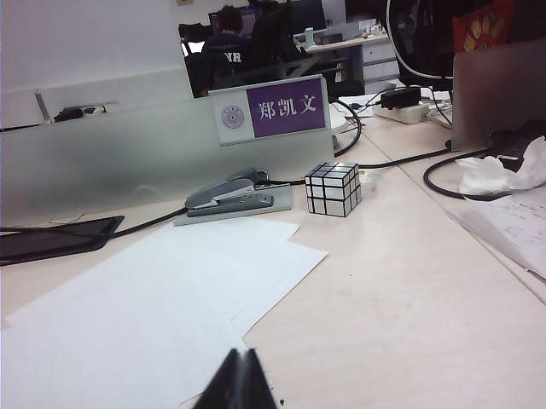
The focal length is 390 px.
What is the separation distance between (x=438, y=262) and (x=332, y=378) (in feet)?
0.588

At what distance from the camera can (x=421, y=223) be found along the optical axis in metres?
0.478

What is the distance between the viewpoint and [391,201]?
545 millimetres

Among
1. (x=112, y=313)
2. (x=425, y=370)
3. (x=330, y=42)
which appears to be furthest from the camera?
(x=330, y=42)

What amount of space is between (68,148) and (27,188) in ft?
0.360

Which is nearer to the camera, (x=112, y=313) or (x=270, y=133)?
(x=112, y=313)

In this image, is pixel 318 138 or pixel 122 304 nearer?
pixel 122 304

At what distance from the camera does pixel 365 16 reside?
12.051ft

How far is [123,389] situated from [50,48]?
68.5 cm

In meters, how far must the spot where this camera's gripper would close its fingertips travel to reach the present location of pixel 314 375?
0.229

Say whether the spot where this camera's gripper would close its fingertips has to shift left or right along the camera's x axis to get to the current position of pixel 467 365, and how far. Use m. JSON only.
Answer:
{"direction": "right", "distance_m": 0.148}

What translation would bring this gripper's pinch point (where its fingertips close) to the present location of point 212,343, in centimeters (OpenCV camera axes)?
(-4.9, 8.9, 25.3)

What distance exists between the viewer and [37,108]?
2.605 feet

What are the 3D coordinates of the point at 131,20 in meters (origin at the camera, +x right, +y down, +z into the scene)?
(-0.260, -0.327, 0.696)

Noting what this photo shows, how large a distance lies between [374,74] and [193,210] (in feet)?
11.026

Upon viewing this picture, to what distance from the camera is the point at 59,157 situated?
660 millimetres

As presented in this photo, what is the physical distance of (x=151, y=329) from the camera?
0.380m

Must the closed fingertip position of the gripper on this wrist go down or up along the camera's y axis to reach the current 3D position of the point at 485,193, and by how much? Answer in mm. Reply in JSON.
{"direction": "up", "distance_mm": 50}

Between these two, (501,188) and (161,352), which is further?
(501,188)

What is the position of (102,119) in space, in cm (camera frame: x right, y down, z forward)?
(-28.5, -13.6, 63.6)

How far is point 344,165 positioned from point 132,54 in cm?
45.9

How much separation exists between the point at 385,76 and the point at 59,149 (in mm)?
3385

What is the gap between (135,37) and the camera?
70.8 cm

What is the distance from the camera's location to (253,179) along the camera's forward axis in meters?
0.608

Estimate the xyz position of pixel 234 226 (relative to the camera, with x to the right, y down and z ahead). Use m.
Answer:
(-0.063, 0.033, 0.554)

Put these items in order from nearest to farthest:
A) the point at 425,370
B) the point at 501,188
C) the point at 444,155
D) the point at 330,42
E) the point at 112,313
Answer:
the point at 425,370
the point at 112,313
the point at 501,188
the point at 444,155
the point at 330,42

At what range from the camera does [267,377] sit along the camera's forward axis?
12.01 inches
